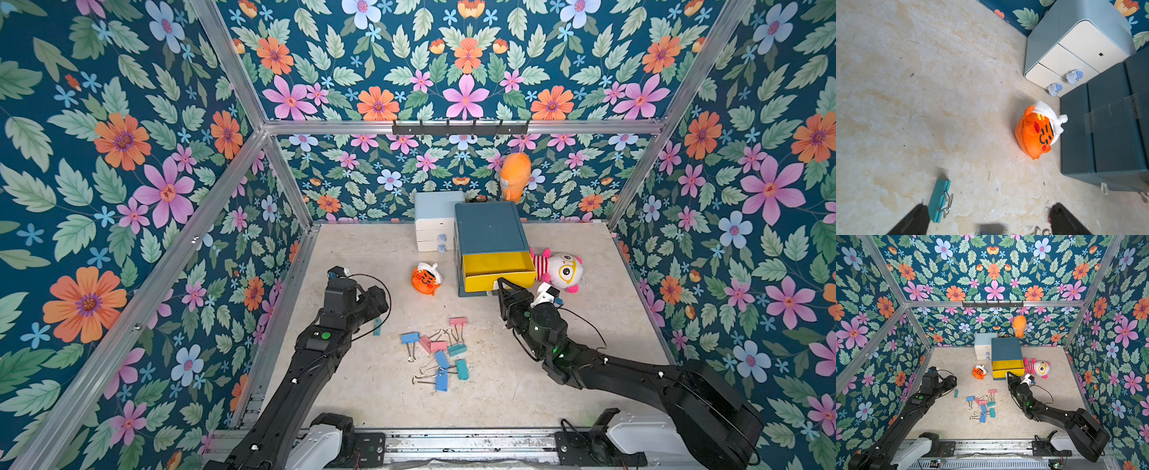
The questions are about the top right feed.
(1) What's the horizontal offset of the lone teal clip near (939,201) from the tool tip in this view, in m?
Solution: Estimate: 0.075 m left.
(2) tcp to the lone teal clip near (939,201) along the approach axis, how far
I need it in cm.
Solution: About 8.2 cm, forward only.
